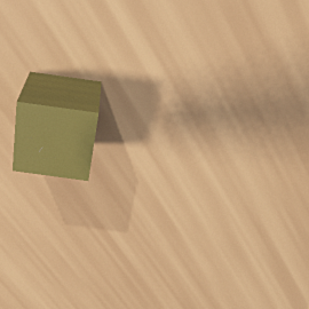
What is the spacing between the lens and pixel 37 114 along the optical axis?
15.0cm

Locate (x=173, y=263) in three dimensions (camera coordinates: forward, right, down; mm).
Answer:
(217, 8, 46)

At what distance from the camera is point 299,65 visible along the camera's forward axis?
6.87 inches

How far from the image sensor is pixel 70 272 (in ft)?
0.712

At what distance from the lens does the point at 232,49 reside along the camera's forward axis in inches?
6.69

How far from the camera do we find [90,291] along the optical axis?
223mm

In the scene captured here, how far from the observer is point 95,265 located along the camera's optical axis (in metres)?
0.215

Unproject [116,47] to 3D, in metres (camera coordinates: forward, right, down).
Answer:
(0.167, -0.013, -0.036)

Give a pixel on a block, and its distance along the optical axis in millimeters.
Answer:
(56, 126), 152 millimeters

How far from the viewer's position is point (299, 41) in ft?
0.558

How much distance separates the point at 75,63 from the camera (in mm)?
169
